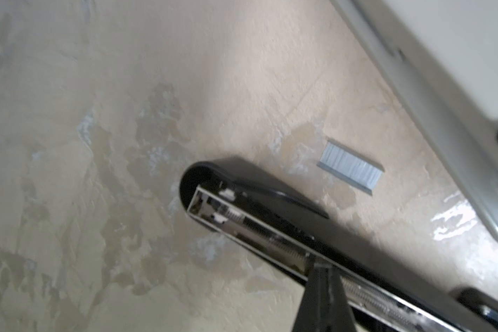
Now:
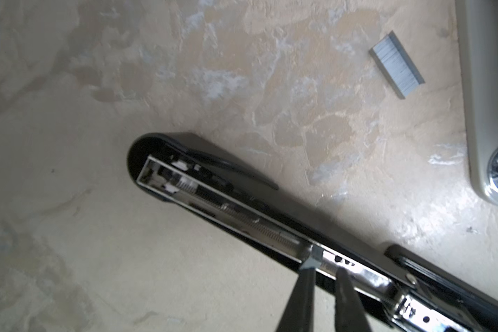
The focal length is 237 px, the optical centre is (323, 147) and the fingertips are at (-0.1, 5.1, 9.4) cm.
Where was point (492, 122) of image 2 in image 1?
[481, 177]
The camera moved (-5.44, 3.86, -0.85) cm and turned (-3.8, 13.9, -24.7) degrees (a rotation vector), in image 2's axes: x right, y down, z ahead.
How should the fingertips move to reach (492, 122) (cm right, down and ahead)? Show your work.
In image 1: (481, 177)
Lens distortion: small
Corrected for the turn = (481, 177) rotated by (3.8, -13.9, 24.7) degrees = (389, 203)
Disparity in x = 389 − 492 = -103 px
Pixels from centre = 389 − 323 = 66 px
Depth = (focal length × move right − pixels from centre × move ahead) / disparity = (237 × (-5.44) − 66 × (-0.85)) / (-103) = (-1289.28 − (-56.1)) / (-103) = -1233.18 / (-103) = 12.0 cm
Right of the camera = (x − centre x) × depth / focal length = (492 − 323) × 12.0 / 237 = 8.6 cm
Down from the camera = (y − centre y) × depth / focal length = (122 − 147) × 12.0 / 237 = -1.3 cm
From the fingertips = (right, down, depth) − fingertips = (8.6, -1.3, 12.0) − (-0.1, 5.1, 9.4) = (8.7, -6.4, 2.6) cm
Between the fingers? no
